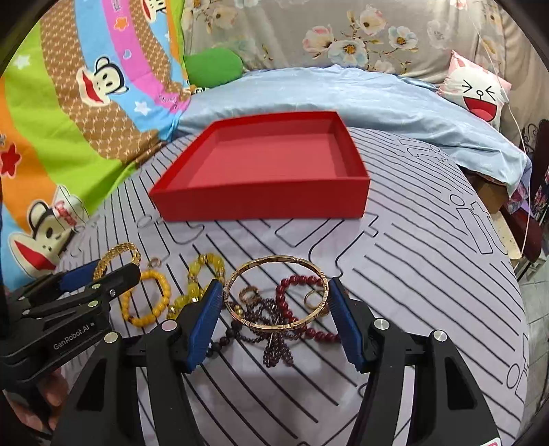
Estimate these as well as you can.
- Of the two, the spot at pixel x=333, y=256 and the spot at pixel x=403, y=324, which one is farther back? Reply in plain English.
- The spot at pixel x=333, y=256 lies farther out.
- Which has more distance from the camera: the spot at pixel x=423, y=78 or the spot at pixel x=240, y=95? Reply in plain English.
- The spot at pixel x=423, y=78 is farther.
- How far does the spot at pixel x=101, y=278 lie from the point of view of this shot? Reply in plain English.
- Depth: 10.7 cm.
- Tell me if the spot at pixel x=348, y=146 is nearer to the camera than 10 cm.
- No.
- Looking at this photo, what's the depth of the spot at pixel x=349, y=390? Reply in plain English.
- It's roughly 10.9 cm from the lens.
